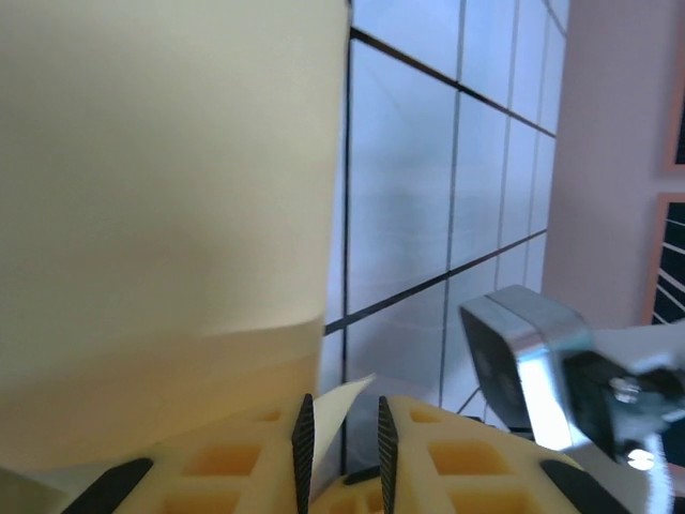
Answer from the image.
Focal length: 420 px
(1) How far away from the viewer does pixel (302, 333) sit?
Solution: roughly 137 millimetres
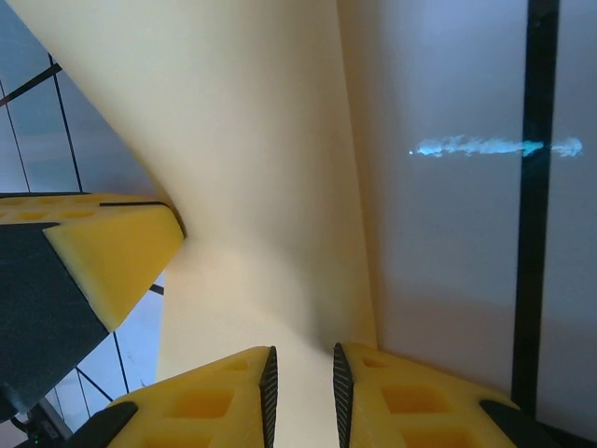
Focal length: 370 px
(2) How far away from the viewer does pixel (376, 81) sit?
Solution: roughly 72 millimetres
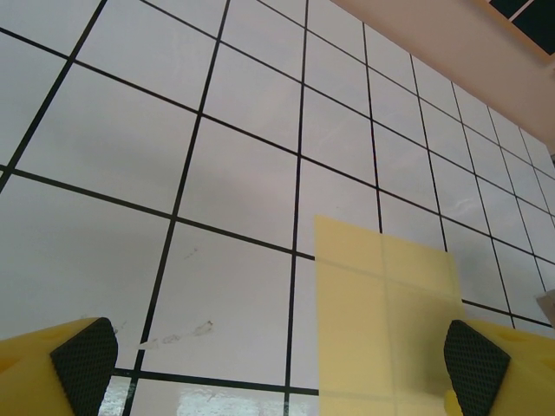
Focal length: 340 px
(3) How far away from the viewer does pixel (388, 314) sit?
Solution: roughly 302 millimetres
